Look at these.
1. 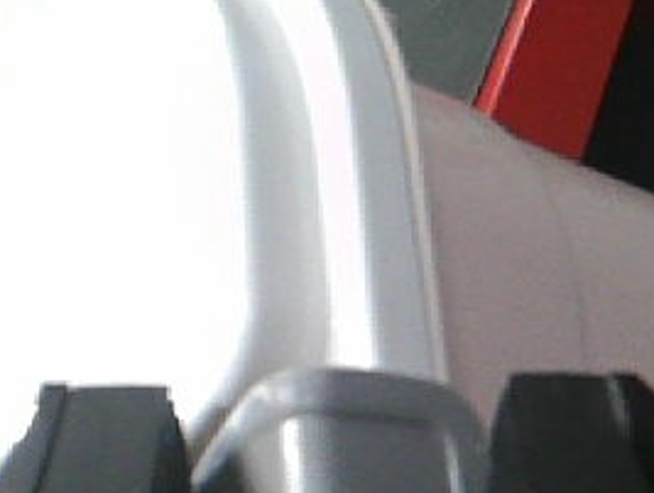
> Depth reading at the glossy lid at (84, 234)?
About 19 cm from the camera.
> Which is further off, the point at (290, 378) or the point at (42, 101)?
It's the point at (42, 101).
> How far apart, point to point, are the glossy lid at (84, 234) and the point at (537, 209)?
Somewhere around 8 cm.
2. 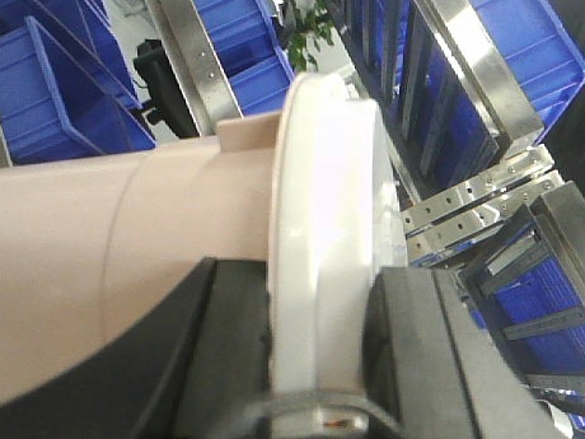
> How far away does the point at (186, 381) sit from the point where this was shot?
The depth is 8 cm.
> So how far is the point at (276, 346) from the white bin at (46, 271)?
The distance is about 7 cm.
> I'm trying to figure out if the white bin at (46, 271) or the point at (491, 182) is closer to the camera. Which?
The white bin at (46, 271) is closest.
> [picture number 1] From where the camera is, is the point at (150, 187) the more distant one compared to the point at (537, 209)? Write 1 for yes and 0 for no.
0
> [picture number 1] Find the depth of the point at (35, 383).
Around 19 cm.
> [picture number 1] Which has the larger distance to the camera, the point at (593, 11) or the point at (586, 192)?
I think the point at (593, 11).
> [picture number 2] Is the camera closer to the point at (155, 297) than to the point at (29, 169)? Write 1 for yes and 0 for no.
1
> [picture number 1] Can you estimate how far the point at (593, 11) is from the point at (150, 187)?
They're about 90 cm apart.
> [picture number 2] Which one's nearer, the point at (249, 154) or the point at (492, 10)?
It's the point at (249, 154).
